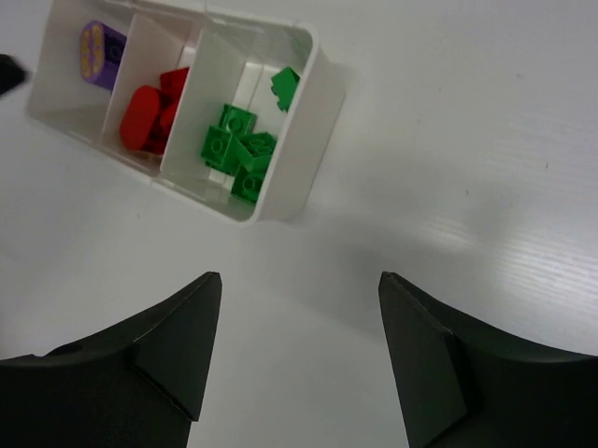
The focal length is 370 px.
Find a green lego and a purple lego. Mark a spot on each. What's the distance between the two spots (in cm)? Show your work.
Green lego: at (220, 145), depth ≈ 33.0 cm
Purple lego: at (103, 42), depth ≈ 35.6 cm
Gap in the image plane ≈ 16.3 cm
Depth gap = 35.6 - 33.0 = 2.6 cm
Distance = sqrt(gap in the image plane^2 + depth gap^2) = sqrt(16.3^2 + 2.6^2) = 16.5 cm
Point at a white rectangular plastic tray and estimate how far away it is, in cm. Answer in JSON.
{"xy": [234, 51], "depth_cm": 33.7}
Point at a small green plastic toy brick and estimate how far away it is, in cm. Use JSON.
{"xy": [237, 120], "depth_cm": 35.2}
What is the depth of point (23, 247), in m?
0.529
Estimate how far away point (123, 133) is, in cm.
35.0
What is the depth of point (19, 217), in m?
0.534
